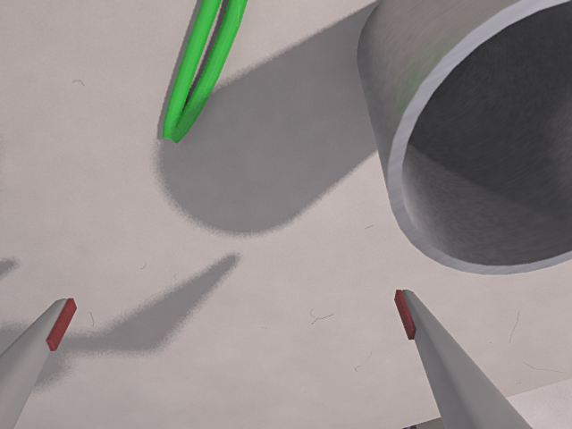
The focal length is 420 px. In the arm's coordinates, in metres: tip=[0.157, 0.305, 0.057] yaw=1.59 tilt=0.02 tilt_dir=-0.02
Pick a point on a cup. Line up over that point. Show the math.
Cup: pixel (475, 128)
Going straight down, the gripper lands at: (246, 176)
Error right in the image ≈ 0.083 m
Error up in the image ≈ 0.037 m
Image right, in the arm's axes = (cos(yaw), sin(yaw)) = (cos(1.59), sin(1.59)) = (-0.019, 1.000)
Image up, in the arm's axes = (-sin(yaw), cos(yaw)) = (-1.000, -0.019)
Move = error right × image right + error up × image up = 0.083 × (-0.019, 1.000) + 0.037 × (-1.000, -0.019) = (-0.039, 0.082) m
Goal = tip + move = (0.157, 0.305) + (-0.039, 0.082) = (0.118, 0.387) m
Length of the move = √((-0.039)² + 0.082²) = 0.091 m
Lined up to begin with (within 0.02 m)? 0.091 ≥ 0.02, so no
